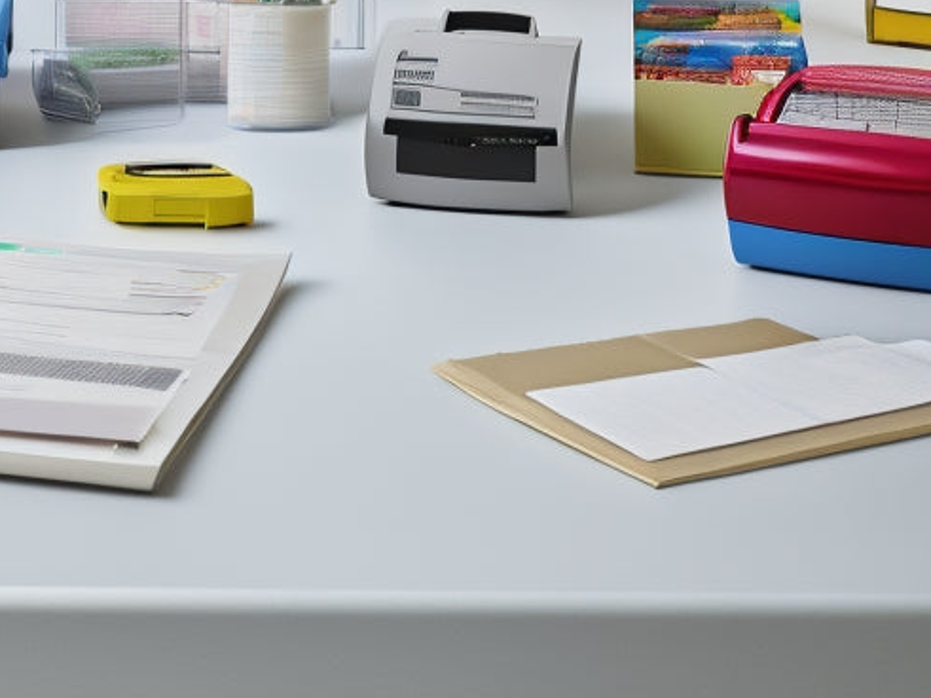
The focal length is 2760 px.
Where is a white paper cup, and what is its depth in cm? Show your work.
Position in the image: (277, 65)
Edges: (275, 128), (281, 2)
Size in the image = √((281 - 275)² + (128 - 2)²) = 126 px
Actual size ≈ 7.6 cm
Depth = focal length · actual size / size in the image = 2760 · 7.6 / 126 = 166.5 cm
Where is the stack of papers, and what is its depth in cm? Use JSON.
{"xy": [19, 365], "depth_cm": 120.1}
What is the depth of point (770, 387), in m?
1.200
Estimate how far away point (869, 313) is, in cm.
131.1
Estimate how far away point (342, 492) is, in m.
1.118
